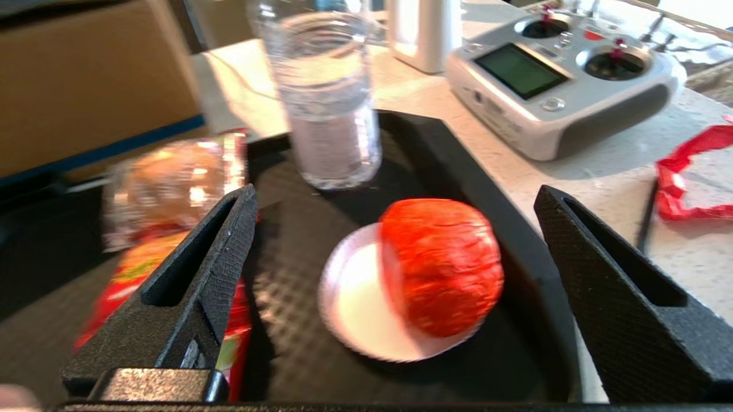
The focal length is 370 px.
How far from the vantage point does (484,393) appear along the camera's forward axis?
0.212 meters

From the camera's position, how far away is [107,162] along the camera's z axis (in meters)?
0.384

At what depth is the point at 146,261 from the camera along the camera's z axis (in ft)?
0.827

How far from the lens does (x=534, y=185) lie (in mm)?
321

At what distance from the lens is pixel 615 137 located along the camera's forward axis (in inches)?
14.00

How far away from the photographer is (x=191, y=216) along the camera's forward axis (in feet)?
0.899

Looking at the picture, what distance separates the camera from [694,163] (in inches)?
12.47
